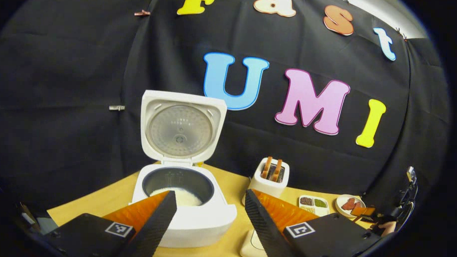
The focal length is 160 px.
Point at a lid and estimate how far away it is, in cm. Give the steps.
Position in the image: (182, 116)
Edge pixels: (141, 124), (220, 132)
Size in the image = √((220 - 141)² + (132 - 124)²) = 79 px
Real size ≈ 22.7 cm
Depth = focal length · real size / size in the image = 160 · 22.7 / 79 = 46.0 cm
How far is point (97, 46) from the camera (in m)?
0.62
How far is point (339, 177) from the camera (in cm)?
53.9
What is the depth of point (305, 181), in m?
0.61
